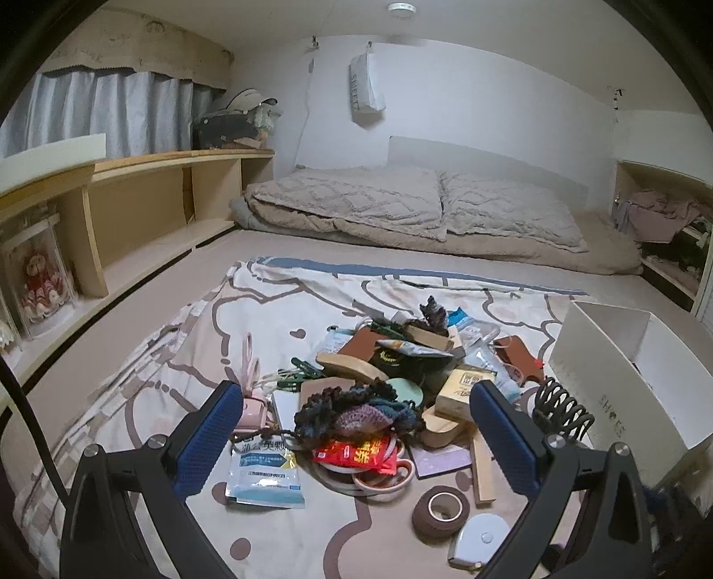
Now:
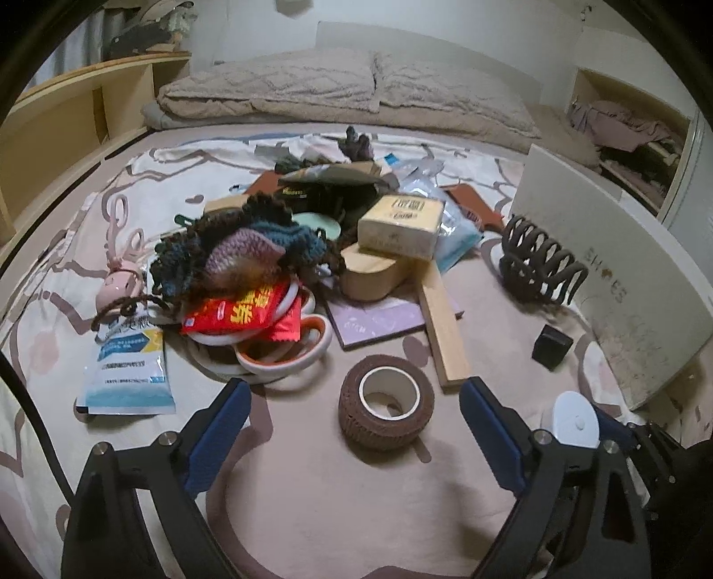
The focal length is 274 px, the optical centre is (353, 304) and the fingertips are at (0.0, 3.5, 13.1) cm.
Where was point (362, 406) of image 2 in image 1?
[429, 513]
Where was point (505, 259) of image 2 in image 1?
[535, 412]
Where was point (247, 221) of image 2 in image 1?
[368, 398]
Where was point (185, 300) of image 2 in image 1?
[318, 440]
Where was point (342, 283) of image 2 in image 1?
[421, 435]
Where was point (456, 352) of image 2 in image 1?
[487, 482]
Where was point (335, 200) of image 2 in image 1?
[419, 367]
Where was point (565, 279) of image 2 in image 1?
[577, 426]
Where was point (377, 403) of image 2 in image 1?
[436, 511]
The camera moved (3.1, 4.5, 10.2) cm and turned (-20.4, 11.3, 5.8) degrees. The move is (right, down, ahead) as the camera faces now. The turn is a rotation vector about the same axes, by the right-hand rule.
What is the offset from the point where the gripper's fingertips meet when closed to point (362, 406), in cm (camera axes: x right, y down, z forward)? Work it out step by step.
Match in image 1: (429, 513)
Lens distortion: too large to triangulate
Estimated depth ≈ 11.6 cm
Right of the camera ≈ 0.4 cm
Down from the camera ≈ 4.5 cm
Offset = (right, down, depth) − fingertips = (0.4, 4.5, 11.6) − (0.0, 3.5, 13.1) = (0.4, 1.0, -1.5) cm
Is that point where the fingertips would close? yes
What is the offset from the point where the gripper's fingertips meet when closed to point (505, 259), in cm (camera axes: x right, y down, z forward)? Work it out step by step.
Match in image 1: (535, 412)
Lens distortion: too large to triangulate
Estimated depth ≈ 21.0 cm
Right of the camera ≈ 13.3 cm
Down from the camera ≈ -4.0 cm
Offset = (right, down, depth) − fingertips = (13.3, -4.0, 21.0) − (0.0, 3.5, 13.1) = (13.3, -7.5, 7.9) cm
Is that point where the fingertips would close? no
